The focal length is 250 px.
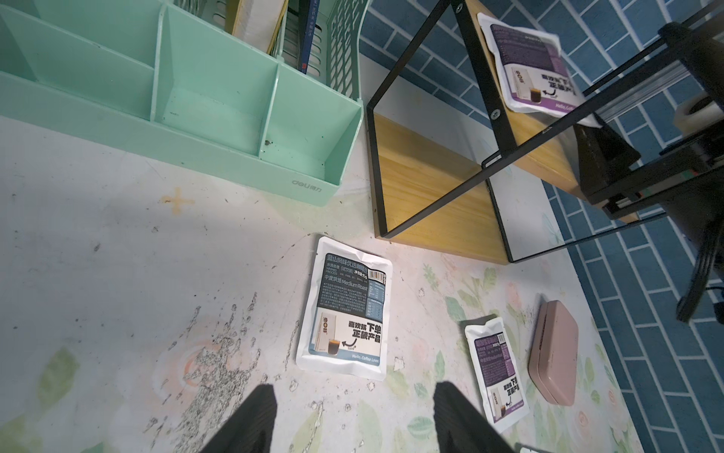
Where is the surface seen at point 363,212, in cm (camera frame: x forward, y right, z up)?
(32.6, 1.2, 3.5)

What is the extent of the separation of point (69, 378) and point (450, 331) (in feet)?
1.161

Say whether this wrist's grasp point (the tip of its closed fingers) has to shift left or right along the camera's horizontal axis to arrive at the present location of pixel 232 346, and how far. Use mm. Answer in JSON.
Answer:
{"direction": "left", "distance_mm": 99}

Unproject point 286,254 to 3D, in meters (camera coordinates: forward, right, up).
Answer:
(0.255, -0.068, -0.011)

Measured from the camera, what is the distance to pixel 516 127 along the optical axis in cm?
19.4

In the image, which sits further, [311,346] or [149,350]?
[311,346]

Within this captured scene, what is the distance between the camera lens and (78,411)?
15.5cm

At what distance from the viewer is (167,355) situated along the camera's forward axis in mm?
185

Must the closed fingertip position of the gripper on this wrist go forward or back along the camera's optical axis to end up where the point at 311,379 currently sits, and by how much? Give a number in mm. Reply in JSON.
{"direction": "forward", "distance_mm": 134}

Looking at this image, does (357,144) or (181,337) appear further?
(357,144)

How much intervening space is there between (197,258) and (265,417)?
175 millimetres

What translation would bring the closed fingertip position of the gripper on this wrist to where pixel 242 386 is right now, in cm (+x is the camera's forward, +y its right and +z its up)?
(10.6, -8.9, -5.6)

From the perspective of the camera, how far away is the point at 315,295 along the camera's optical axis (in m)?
0.248

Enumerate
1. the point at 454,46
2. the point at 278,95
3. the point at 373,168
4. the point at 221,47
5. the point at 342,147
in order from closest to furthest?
the point at 221,47 → the point at 278,95 → the point at 342,147 → the point at 373,168 → the point at 454,46

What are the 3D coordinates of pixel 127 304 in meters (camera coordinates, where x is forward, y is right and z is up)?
(0.183, -0.163, -0.041)

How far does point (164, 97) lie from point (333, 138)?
152mm

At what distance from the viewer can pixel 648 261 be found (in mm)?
548

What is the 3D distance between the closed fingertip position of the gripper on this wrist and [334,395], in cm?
16.2

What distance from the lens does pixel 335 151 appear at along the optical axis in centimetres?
28.8

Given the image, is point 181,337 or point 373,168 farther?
point 373,168

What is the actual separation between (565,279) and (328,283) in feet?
1.965

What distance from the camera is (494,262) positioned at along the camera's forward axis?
17.33 inches

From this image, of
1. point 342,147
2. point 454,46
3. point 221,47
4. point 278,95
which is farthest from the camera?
point 454,46

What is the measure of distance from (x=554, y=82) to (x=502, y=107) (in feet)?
0.263

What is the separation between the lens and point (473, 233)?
0.418 m

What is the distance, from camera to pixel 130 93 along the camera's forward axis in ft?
0.648

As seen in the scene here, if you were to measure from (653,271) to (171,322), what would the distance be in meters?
0.852
